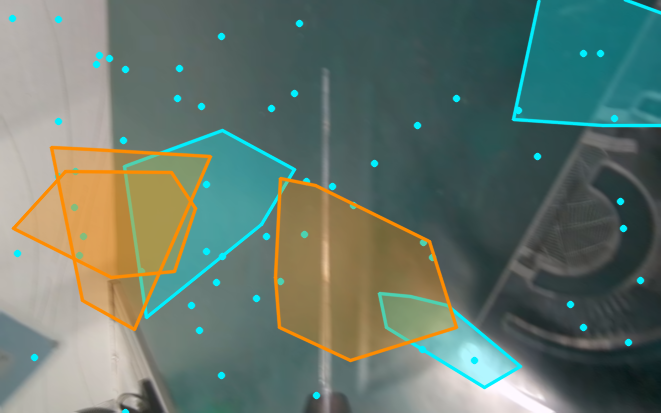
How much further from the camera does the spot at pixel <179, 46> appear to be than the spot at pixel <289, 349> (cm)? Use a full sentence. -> Depth-wise, the spot at pixel <179, 46> exceeds the spot at pixel <289, 349> by 8.6 cm.
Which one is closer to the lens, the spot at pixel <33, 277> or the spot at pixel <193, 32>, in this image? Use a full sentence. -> When the spot at pixel <33, 277> and the spot at pixel <193, 32> are compared by distance to the camera, the closer is the spot at pixel <193, 32>.
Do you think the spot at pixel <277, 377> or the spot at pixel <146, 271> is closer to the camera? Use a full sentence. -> Looking at the spot at pixel <277, 377> and the spot at pixel <146, 271>, what sits nearer the lens is the spot at pixel <277, 377>.
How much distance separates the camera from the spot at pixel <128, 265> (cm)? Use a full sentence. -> From the viewpoint of this photo, the spot at pixel <128, 265> is 48.4 cm away.
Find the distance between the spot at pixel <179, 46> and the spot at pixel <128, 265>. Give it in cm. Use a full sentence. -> The Euclidean distance from the spot at pixel <179, 46> to the spot at pixel <128, 265> measures 34.6 cm.
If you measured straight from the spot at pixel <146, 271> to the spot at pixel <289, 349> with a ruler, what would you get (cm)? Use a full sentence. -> The distance separating the spot at pixel <146, 271> and the spot at pixel <289, 349> is roughly 30.7 cm.
